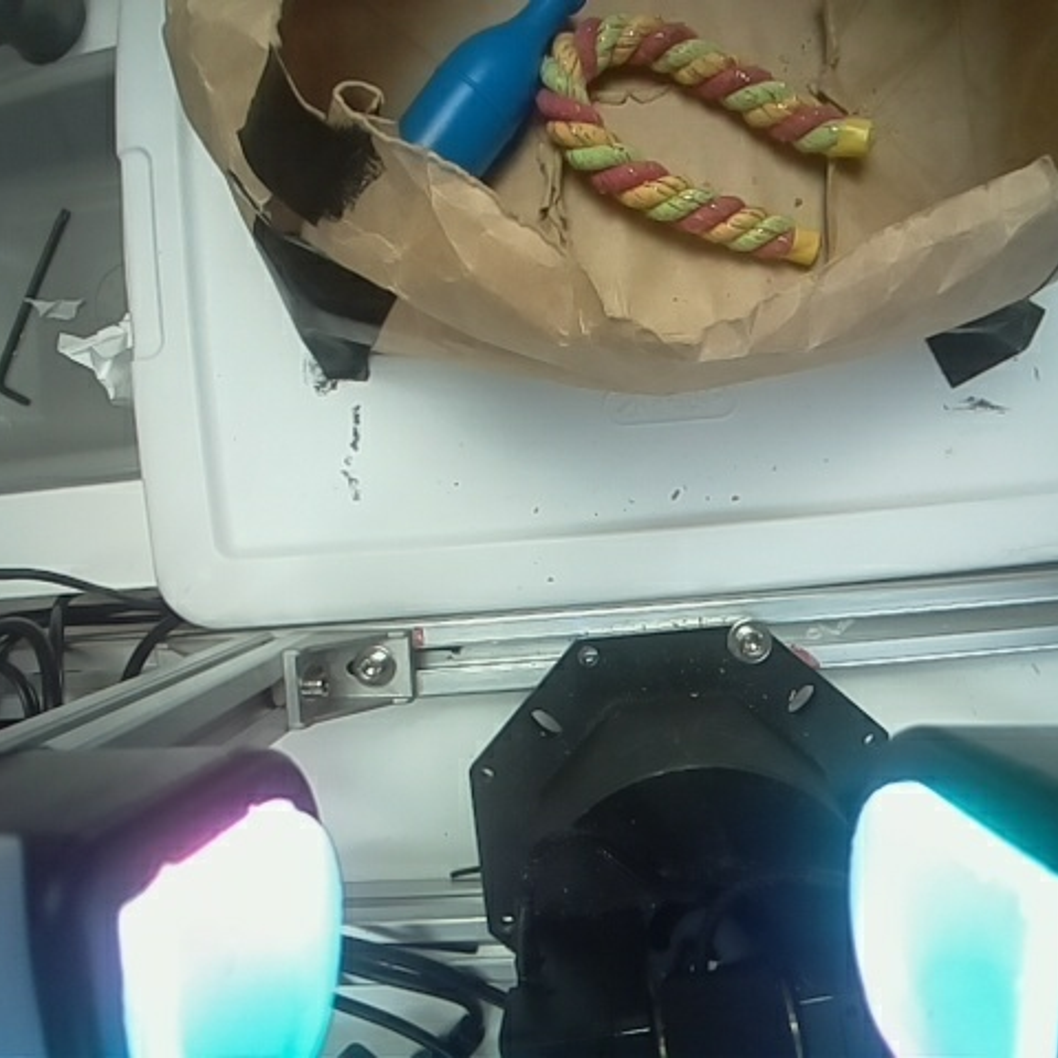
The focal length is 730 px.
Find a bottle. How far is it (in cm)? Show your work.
Location: (479, 84)
Endpoints: (455, 49), (536, 94)
Apparent span = √((536 − 455)² + (94 − 49)²) = 93 px
Actual span ≈ 3.3 cm
Distance from the camera = focal length × actual span ÷ apparent span = 730 × 3.3 ÷ 93 = 25.9 cm
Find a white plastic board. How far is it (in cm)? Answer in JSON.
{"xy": [666, 488], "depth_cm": 27.5}
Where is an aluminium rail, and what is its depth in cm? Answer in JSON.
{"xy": [997, 620], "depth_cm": 26.6}
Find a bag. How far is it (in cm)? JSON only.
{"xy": [622, 331], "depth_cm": 16.5}
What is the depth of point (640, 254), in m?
0.278
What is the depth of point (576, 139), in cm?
25.8
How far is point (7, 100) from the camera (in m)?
0.301
